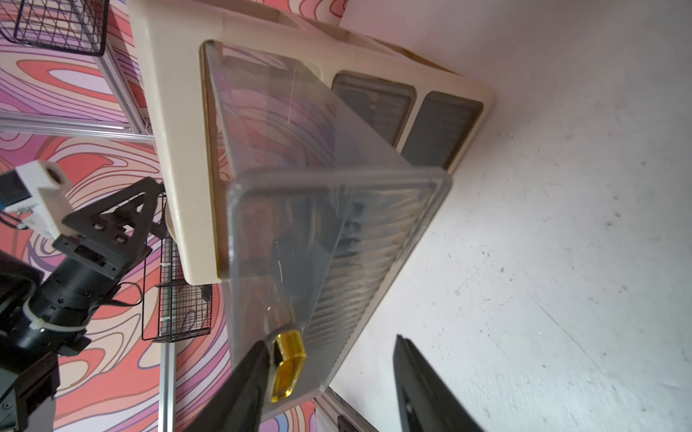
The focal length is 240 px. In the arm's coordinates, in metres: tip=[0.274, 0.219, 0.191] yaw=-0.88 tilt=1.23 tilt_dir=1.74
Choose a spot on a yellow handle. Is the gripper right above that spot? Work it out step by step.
Yellow handle: at (286, 369)
Spot straight below the gripper: (587, 299)
Offset right in the image ~ -0.009 m
Offset up in the image ~ -0.007 m
Image right, in the arm's axes = (cos(yaw), sin(yaw)) = (cos(-0.88), sin(-0.88)) = (0.637, -0.771)
Image up, in the arm's axes = (-sin(yaw), cos(yaw)) = (0.771, 0.637)
Move = offset right * image right + offset up * image up = -0.009 * (0.637, -0.771) + (-0.007) * (0.771, 0.637) = (-0.011, 0.002) m
Target = tip + move = (0.274, 0.219) + (-0.011, 0.002) = (0.263, 0.221) m
Length of the move = sqrt((-0.011)**2 + 0.002**2) = 0.011 m
Lined up (within 0.02 m)? 0.011 < 0.02, so yes
